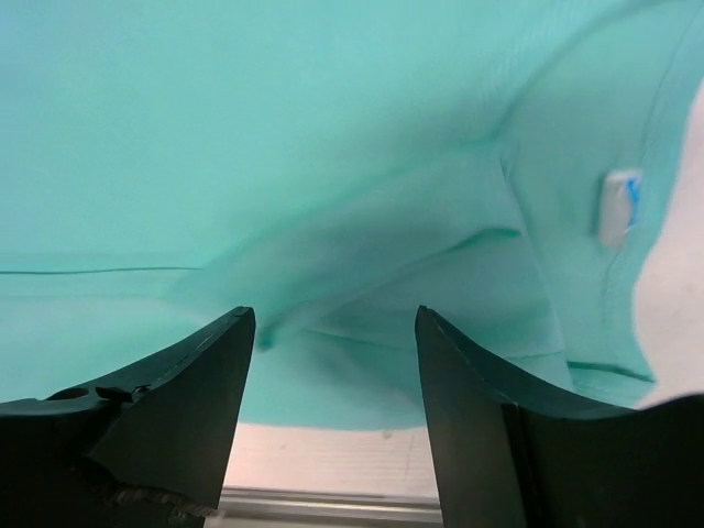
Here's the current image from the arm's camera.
distance from camera to the surface at [206, 457] (inches)? Just the number. 4.1
Is the surface at [221, 208] less than 3 in away from where the picture was taken? no
How far from the camera would you say the surface at [230, 234] is (inches)? Just the number. 8.2
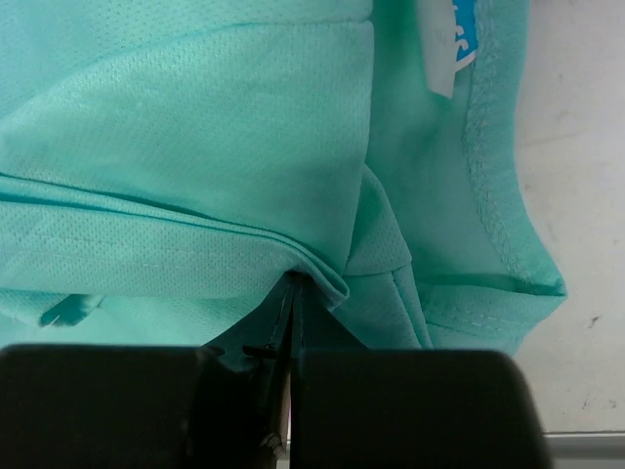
distance from camera to the surface at [229, 103] (inches)? Just the number. 4.0
Is the surface at [233, 341] less than 8 in away from where the picture was taken? yes
How far from the camera would you say the surface at [9, 194] is (inches)? Just the number. 4.7
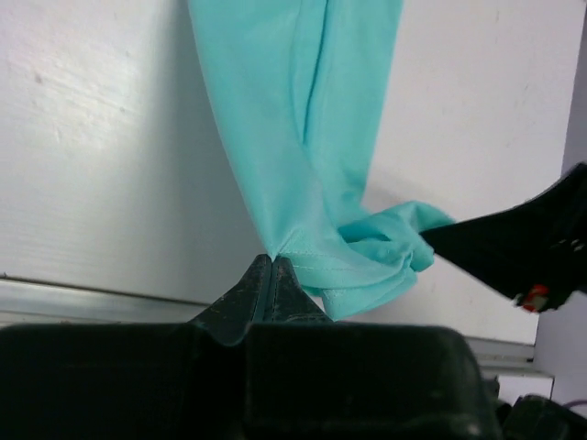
distance from camera to the surface at [567, 77] (inches)? Just the number. 25.7
Is the surface at [256, 46] less than 9 in away from where the picture was taken? no
How far from the camera would you say the surface at [182, 235] is (inches)? Just the number. 11.8
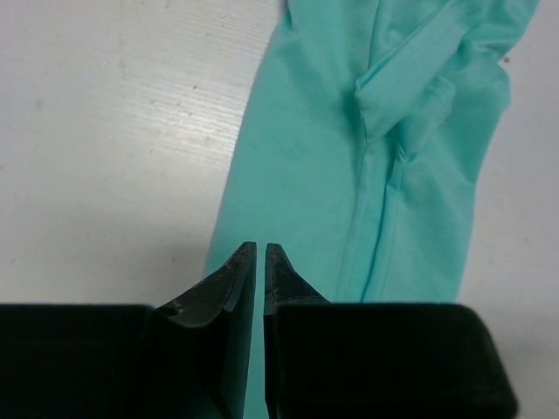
distance from camera to the surface at [519, 206] (inches)? Just the number. 13.4
Is the surface at [424, 85] less than 6 in away from where the picture was taken? no
How far from the camera would you say the surface at [51, 100] is (inches)? Just the number. 9.7
